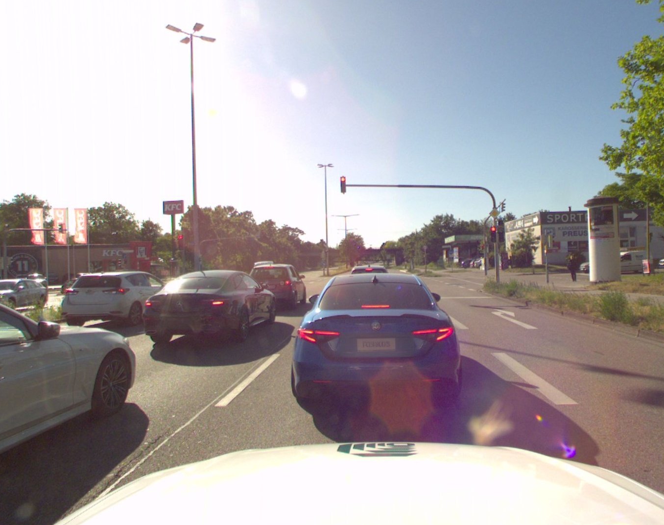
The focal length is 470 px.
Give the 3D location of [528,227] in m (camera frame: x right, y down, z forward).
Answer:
(24.86, -4.37, 57.92)

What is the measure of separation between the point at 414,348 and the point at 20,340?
3347mm

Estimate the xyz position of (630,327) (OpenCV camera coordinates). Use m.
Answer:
(6.40, 1.37, 9.63)

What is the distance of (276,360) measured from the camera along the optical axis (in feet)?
25.1

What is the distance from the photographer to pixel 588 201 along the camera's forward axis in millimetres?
21820

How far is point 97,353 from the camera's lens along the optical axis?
4.85m

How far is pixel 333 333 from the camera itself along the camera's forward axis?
478 cm

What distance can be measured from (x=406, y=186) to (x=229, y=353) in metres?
18.0

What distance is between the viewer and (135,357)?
5.56 m

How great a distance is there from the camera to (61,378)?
4.30 m

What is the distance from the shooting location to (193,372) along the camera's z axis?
698 centimetres

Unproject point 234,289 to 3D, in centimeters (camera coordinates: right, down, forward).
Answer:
(-194, 55, 990)

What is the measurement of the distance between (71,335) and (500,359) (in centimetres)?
583

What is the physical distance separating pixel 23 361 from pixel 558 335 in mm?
9079

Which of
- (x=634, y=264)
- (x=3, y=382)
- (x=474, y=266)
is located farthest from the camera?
(x=474, y=266)

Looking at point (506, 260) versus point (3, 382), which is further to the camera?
point (506, 260)

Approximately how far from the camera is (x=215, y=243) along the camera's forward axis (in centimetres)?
7350

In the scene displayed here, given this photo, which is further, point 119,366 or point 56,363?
point 119,366

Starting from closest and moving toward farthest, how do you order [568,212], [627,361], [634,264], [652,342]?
1. [627,361]
2. [652,342]
3. [634,264]
4. [568,212]

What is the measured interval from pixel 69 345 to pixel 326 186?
58504mm

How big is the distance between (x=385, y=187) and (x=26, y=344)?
22.0m

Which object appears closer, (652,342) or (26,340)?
(26,340)

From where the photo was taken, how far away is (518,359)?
23.8ft
